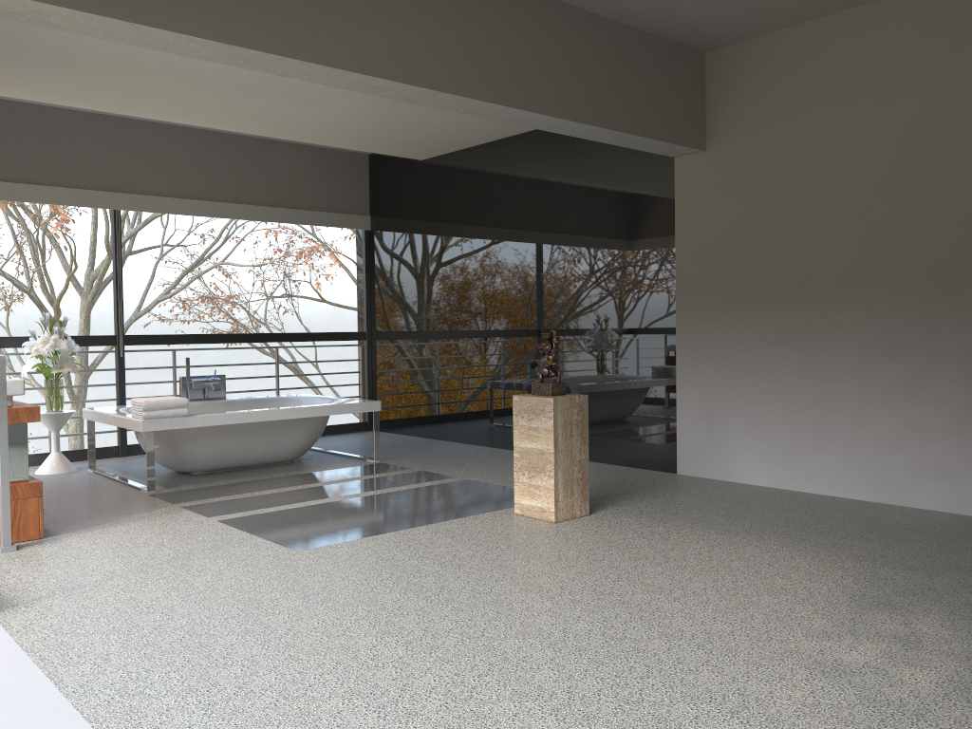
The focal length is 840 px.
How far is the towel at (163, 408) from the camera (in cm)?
591.5
